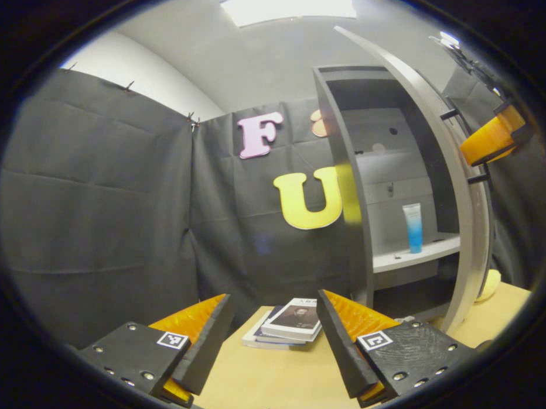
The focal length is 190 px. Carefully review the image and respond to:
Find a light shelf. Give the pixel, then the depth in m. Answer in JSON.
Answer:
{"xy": [416, 256], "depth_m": 0.337}

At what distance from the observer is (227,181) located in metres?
1.032

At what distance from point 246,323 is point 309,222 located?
62.6cm

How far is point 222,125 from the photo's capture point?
44.62 inches

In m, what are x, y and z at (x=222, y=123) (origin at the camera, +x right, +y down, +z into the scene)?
(-0.342, -0.627, 1.137)

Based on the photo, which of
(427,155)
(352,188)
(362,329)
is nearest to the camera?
(362,329)

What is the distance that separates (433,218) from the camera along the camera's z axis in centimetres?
52.6

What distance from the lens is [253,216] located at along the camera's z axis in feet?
3.179

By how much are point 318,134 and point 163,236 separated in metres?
1.047

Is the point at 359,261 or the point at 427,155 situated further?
the point at 427,155

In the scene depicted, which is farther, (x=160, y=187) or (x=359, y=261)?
(x=160, y=187)

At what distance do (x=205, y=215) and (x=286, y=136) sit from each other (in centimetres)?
70.1

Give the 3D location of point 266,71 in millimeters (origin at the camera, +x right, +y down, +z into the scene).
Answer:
(-89, -1934, 1823)

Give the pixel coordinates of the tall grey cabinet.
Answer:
(348, 187)

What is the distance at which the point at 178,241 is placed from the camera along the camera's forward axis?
2.894 feet

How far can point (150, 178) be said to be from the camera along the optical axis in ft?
2.633

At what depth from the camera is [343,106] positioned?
2.076 feet

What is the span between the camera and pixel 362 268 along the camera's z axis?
37.9 cm

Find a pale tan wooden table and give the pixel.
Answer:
(275, 380)

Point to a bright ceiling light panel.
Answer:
[287,6]

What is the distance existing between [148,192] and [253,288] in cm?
79.0
